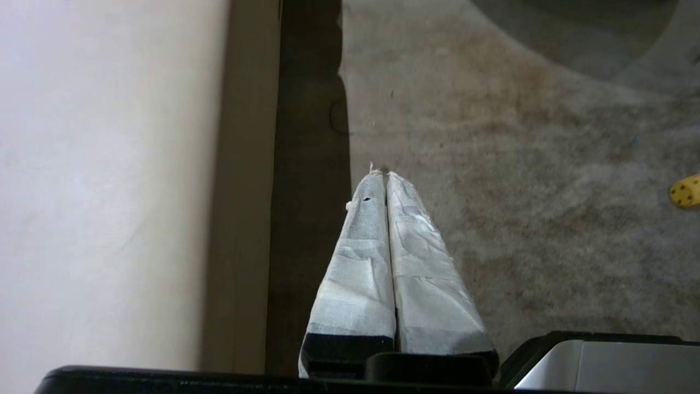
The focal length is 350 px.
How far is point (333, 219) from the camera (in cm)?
72.0
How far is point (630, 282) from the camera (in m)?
0.66
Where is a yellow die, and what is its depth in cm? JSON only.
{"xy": [684, 192], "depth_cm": 67.9}
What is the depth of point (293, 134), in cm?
78.5
